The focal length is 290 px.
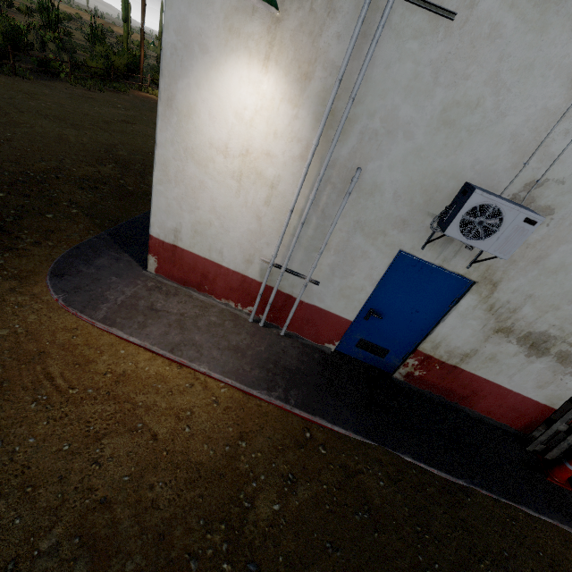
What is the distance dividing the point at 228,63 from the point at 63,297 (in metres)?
3.82

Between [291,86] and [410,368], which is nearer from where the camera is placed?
[291,86]

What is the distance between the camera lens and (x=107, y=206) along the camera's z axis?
21.1 ft

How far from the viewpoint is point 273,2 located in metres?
2.45

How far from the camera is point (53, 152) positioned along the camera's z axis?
24.6 ft

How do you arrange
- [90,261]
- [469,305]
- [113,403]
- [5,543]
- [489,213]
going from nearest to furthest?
[5,543] < [489,213] < [113,403] < [469,305] < [90,261]

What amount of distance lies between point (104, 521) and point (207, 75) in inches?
183

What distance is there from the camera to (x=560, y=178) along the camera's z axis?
10.1 ft

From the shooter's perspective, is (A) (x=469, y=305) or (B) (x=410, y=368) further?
(B) (x=410, y=368)

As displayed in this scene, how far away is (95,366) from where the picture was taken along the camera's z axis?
357 centimetres

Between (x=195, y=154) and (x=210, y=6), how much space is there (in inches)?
59.1

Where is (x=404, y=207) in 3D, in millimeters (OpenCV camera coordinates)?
(1490, -984, 3600)

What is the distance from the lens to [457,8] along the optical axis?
2619mm

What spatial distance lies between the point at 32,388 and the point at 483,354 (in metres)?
5.97

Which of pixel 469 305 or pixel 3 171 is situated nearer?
pixel 469 305

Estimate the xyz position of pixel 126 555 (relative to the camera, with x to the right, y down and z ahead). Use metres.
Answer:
(-1.33, 2.25, 2.39)

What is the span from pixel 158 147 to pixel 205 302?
2.47 metres

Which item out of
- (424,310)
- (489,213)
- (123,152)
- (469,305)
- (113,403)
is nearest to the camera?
(489,213)

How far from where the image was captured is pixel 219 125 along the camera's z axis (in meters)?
3.60

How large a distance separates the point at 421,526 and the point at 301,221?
3.99 metres

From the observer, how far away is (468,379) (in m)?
4.74

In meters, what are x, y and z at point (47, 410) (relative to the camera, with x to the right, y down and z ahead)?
(-2.50, 1.31, 3.01)

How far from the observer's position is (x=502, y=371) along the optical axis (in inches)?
177
